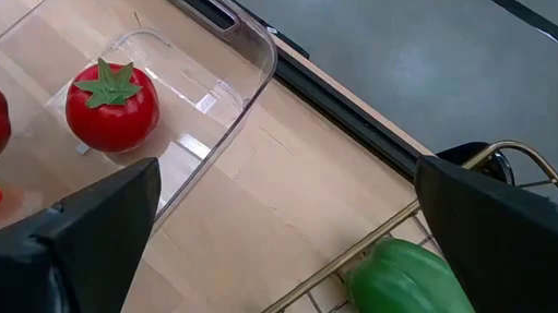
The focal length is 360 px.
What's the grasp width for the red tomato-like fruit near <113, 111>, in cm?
6.7 cm

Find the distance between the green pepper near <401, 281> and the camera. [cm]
23.3 cm

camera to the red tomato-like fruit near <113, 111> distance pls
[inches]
10.1 in

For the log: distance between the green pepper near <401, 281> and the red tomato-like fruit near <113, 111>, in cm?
22.9 cm

